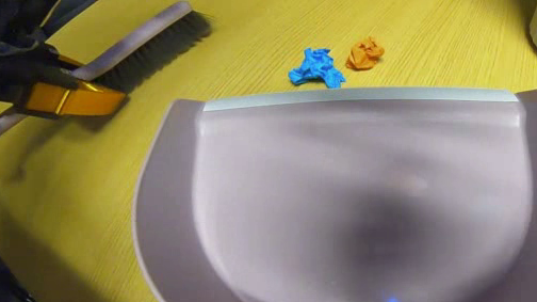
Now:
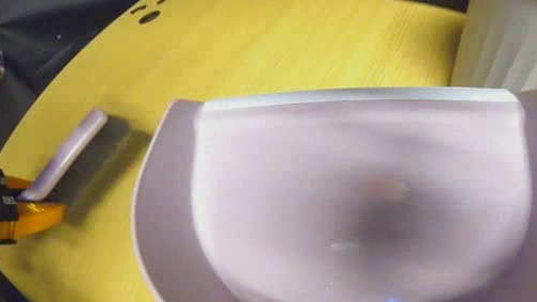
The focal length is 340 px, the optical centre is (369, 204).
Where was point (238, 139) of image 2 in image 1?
moved
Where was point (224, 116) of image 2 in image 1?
moved
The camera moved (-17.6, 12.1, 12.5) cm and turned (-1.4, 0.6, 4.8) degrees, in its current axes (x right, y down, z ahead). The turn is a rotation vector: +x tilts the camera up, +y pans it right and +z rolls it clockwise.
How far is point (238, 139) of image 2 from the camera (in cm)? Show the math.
In image 1: it moved, so can't triangulate
Depth by eye ≈ 17.0 cm
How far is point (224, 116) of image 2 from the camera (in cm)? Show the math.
In image 1: it moved, so can't triangulate
Depth by eye ≈ 16.9 cm
